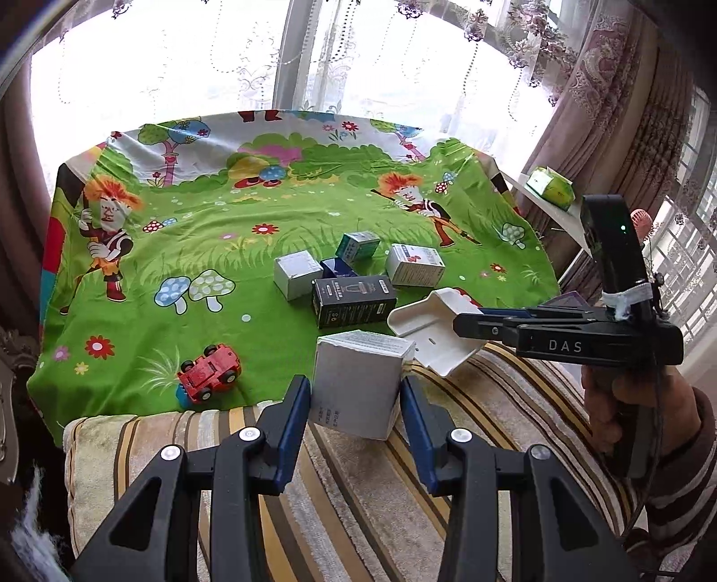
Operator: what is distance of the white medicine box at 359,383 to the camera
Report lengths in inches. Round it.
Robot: 4 in
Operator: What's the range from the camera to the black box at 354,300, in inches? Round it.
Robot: 11 in
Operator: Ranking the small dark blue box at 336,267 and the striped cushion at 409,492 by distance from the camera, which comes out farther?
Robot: The small dark blue box
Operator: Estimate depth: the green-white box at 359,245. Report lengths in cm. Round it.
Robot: 33 cm
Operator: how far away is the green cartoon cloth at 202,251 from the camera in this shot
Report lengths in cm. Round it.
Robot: 34 cm
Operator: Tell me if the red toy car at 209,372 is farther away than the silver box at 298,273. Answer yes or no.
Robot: No
